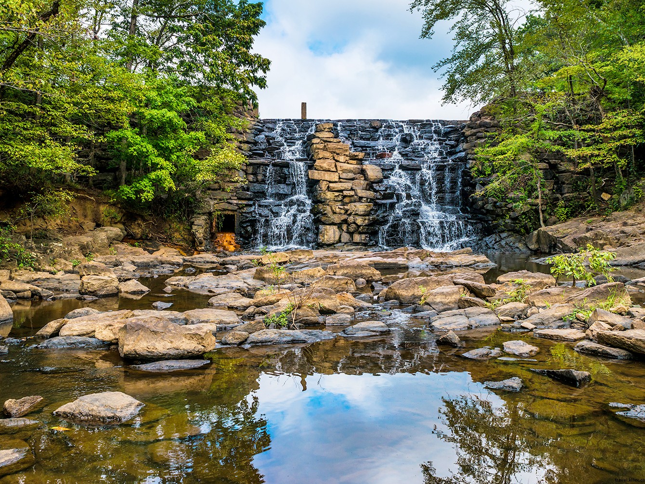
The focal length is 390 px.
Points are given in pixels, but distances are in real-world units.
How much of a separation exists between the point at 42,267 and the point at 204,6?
1427 cm

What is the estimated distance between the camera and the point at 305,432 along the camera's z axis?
122 inches

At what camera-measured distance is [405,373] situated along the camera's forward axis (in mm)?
4349

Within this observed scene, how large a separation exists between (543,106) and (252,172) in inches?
580

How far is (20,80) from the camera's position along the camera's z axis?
7.01 m

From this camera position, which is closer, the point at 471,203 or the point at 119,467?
the point at 119,467

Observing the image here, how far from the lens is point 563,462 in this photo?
8.48 ft

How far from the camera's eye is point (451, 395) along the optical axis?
3720mm

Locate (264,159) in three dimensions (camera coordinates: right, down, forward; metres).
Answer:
(-3.51, -4.97, 23.14)

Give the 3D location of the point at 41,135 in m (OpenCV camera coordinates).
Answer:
(-8.04, -3.04, 10.74)

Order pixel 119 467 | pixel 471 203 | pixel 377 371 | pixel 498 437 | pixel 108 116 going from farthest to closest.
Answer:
pixel 471 203 → pixel 108 116 → pixel 377 371 → pixel 498 437 → pixel 119 467

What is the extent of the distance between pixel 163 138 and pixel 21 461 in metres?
15.8

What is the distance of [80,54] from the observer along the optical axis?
38.0ft

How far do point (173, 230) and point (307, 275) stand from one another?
11314 millimetres

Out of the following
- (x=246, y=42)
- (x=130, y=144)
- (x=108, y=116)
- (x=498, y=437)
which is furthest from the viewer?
(x=246, y=42)

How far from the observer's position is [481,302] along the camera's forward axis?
22.4 feet

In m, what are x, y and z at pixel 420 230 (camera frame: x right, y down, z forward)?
(5.01, -0.60, 20.19)

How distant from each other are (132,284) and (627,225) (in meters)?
17.0

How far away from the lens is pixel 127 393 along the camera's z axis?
367cm

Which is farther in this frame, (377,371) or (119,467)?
(377,371)

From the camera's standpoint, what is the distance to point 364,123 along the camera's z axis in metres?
29.7

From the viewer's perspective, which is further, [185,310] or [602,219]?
[602,219]

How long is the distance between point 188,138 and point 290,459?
1622 cm
